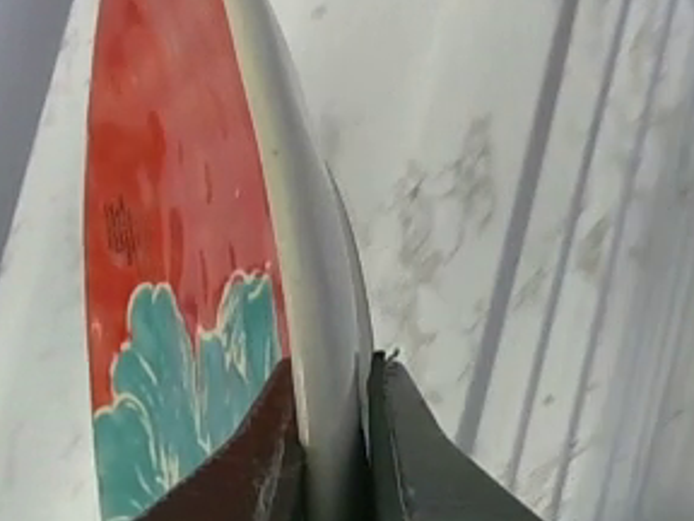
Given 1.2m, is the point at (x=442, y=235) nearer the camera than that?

yes

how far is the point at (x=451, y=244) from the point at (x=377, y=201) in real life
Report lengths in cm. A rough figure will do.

6cm

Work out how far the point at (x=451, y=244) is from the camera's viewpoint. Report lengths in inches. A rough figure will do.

19in

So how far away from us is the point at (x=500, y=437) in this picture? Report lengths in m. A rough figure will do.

0.45m

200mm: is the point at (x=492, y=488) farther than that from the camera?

no

